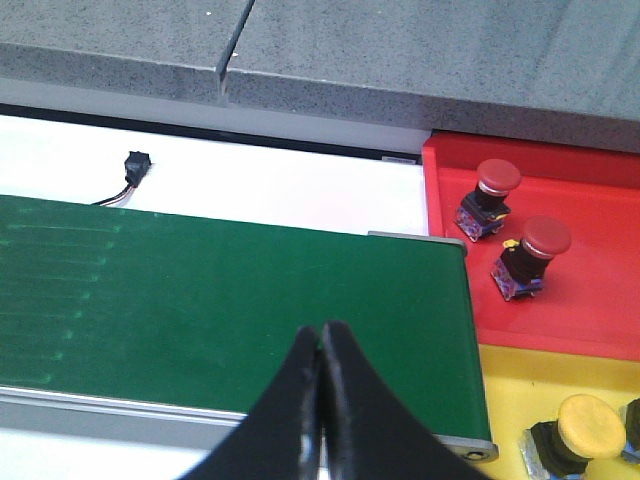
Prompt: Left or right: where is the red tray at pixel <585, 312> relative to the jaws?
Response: Right.

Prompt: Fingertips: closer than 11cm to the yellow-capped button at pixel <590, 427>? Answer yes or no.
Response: No.

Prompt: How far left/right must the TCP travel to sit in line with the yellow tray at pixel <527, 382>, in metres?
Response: Right: 0.16m.

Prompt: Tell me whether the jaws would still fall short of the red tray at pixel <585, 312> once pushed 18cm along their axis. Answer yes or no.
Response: Yes.

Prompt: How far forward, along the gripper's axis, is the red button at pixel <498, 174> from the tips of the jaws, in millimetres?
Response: Approx. 320mm.

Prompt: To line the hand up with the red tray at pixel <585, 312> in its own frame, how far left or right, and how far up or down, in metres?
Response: Right: 0.23m, down: 0.15m.

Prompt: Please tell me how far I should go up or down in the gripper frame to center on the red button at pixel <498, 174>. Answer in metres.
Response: Down: 0.04m.

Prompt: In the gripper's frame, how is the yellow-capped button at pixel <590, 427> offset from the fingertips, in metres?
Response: Right: 0.16m, down: 0.14m, forward: 0.13m.

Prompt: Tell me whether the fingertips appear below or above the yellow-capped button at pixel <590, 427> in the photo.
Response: Above.

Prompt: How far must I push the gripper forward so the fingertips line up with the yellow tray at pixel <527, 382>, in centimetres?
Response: Approx. 22cm.

